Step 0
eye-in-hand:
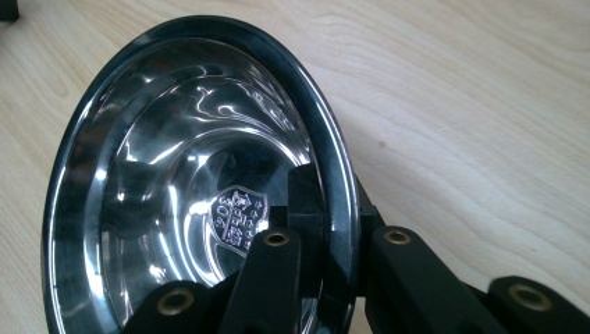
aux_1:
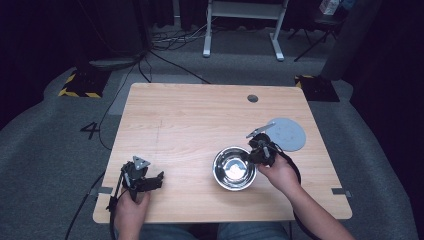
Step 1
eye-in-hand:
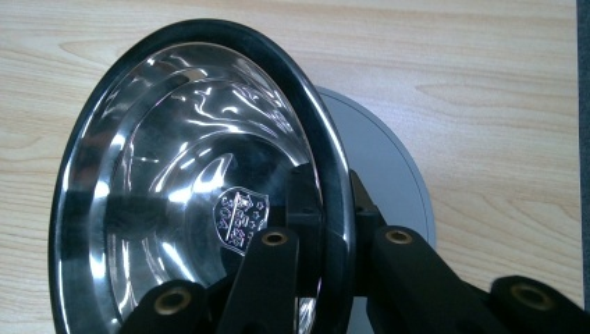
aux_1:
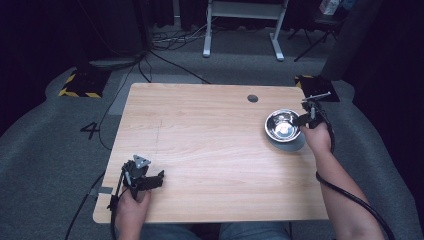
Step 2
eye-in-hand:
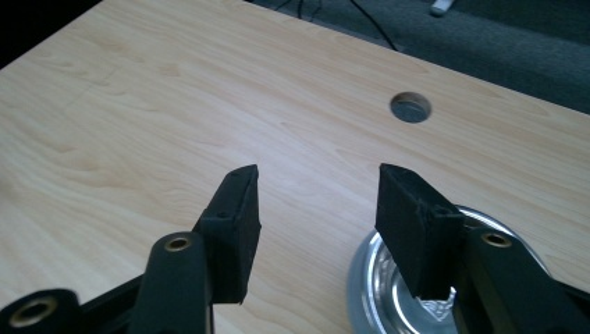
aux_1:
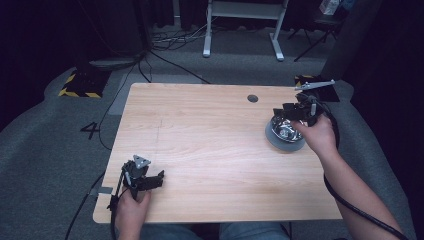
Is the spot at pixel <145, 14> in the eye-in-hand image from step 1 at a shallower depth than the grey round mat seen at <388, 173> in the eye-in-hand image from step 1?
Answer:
no
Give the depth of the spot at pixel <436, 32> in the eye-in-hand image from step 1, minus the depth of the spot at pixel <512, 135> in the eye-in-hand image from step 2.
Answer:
-0.17 meters
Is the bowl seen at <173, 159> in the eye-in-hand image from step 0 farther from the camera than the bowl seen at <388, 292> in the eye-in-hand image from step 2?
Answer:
no
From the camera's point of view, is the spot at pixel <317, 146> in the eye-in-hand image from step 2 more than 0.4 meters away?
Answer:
no
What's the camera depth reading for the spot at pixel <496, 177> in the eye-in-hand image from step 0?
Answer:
around 0.16 meters
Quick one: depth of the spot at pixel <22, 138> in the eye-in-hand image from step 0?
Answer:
around 0.20 meters
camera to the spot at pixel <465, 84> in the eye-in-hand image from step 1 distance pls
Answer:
around 0.16 meters
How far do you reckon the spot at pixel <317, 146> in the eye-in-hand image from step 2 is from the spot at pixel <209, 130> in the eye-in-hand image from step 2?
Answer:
around 0.13 meters
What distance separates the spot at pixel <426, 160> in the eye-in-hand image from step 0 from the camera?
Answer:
around 0.17 meters
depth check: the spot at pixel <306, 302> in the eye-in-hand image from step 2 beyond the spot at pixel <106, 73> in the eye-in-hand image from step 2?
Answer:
no
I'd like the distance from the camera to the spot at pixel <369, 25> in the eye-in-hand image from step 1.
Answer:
around 0.17 meters
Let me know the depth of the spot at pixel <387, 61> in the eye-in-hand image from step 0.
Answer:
around 0.18 meters
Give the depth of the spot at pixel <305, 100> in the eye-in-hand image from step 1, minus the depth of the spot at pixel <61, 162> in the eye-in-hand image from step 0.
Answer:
-0.07 meters
